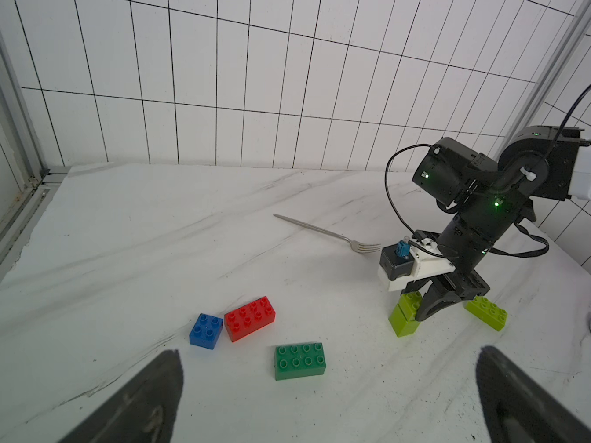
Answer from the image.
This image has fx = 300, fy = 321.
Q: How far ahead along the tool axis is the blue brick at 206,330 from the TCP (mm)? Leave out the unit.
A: 195
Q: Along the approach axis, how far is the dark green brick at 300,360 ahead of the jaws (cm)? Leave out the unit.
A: 18.0
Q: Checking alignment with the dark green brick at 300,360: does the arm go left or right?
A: left
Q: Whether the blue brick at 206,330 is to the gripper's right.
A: No.
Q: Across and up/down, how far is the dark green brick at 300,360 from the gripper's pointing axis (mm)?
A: 28 left / 256 down
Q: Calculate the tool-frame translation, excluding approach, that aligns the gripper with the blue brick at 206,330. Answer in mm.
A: 145 left / 225 down
